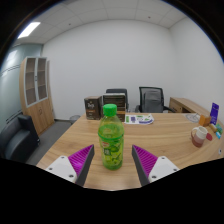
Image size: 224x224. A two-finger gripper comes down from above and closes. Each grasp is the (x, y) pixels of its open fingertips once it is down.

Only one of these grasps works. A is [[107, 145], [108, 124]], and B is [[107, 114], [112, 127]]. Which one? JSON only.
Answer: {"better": "B", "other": "misses"}

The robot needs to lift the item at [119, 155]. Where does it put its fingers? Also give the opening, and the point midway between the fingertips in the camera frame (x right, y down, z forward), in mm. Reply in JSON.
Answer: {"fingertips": [[92, 123], [128, 120]], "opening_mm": 77, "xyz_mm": [-3, 22, 181]}

